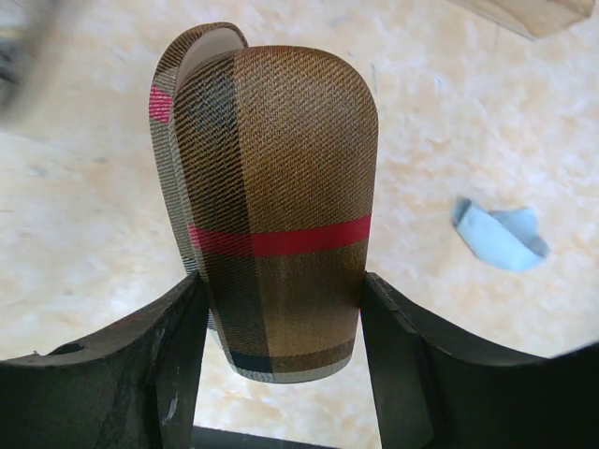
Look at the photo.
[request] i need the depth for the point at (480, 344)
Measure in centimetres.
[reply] about 7.6 centimeters
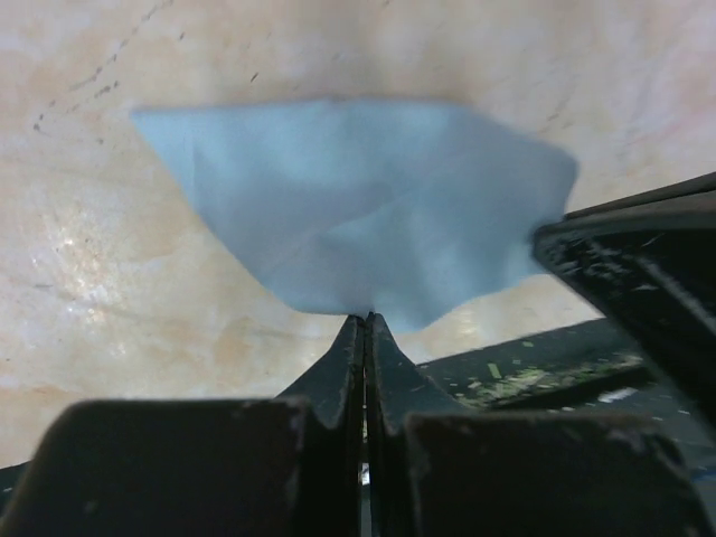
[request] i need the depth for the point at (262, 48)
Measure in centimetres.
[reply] about 16.3 centimeters
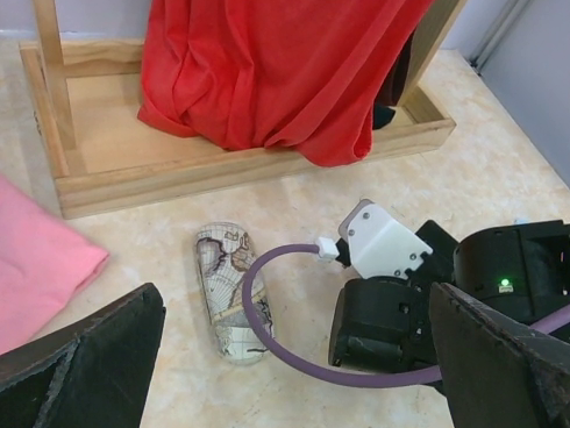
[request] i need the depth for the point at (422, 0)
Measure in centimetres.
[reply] about 36.3 centimeters
